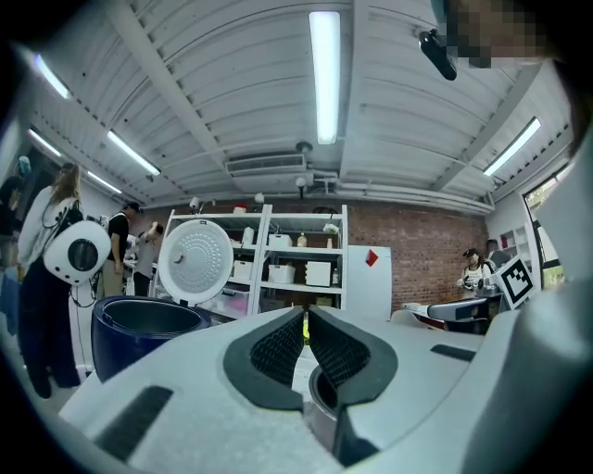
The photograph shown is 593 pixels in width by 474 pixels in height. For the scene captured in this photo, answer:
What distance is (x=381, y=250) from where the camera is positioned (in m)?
1.476

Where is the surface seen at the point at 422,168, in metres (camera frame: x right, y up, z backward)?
(2.015, 1.159, -1.791)

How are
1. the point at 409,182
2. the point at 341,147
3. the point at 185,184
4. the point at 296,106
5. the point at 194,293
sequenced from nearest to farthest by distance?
the point at 194,293
the point at 296,106
the point at 341,147
the point at 409,182
the point at 185,184

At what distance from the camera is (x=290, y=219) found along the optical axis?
1777 millimetres

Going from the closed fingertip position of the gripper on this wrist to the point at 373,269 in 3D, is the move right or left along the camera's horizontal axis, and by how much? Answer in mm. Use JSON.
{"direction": "right", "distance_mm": 779}

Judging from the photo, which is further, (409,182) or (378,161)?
(409,182)

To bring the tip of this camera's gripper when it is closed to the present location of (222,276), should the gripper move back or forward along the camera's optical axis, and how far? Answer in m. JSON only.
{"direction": "forward", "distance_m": 0.260}

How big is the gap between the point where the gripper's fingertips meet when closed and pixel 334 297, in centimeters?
180.9

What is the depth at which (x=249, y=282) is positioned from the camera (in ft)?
4.869

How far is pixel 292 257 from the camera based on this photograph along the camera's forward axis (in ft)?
7.006

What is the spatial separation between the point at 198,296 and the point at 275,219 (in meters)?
1.537

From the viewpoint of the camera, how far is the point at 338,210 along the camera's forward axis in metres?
2.329

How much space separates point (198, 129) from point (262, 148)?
3.106 feet

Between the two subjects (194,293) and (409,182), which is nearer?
(194,293)

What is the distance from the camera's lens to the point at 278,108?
4.197ft

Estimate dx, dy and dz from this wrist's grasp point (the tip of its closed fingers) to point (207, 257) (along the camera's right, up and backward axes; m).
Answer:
(-0.304, -0.013, -0.276)

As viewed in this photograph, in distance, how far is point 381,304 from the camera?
130.9 centimetres

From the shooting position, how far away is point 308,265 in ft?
4.964

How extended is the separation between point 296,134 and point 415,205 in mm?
2479

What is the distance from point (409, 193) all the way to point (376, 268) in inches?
62.32

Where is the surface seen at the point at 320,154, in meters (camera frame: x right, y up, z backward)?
(0.270, 1.248, -1.930)

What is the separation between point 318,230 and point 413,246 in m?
1.692

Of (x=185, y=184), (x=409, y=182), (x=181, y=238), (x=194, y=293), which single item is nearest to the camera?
(x=194, y=293)

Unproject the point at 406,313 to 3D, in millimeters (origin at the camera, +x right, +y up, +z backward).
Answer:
(1163, -861, -1240)

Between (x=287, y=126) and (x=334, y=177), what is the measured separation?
0.998 meters

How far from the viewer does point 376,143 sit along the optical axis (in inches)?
62.95

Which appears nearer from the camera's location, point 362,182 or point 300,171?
point 300,171
